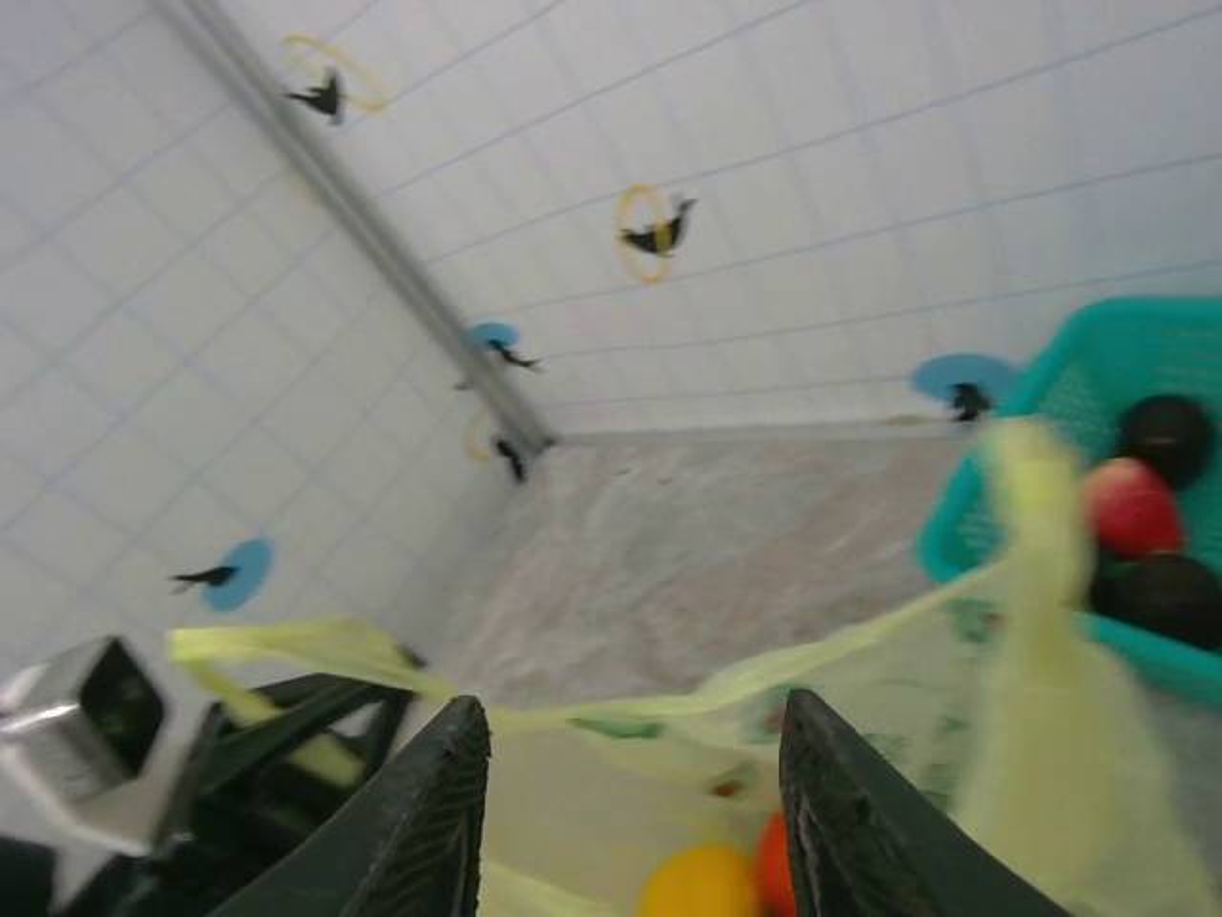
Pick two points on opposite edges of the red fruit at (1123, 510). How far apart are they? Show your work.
Actual span: about 5.2 cm
Edge pixels: (1091, 520), (1172, 497)
Span in pixels = sqrt((1172 - 1091)^2 + (520 - 497)^2) = 84 px
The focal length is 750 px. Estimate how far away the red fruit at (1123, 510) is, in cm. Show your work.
Distance from the camera = focal length * actual span / span in pixels = 750 * 5.2 / 84 = 46.4 cm
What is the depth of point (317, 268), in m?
0.826
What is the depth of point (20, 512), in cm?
62.8
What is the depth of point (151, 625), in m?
0.701
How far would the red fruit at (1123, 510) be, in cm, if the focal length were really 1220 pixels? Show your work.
Distance from the camera = focal length * actual span / span in pixels = 1220 * 5.2 / 84 = 75.5 cm
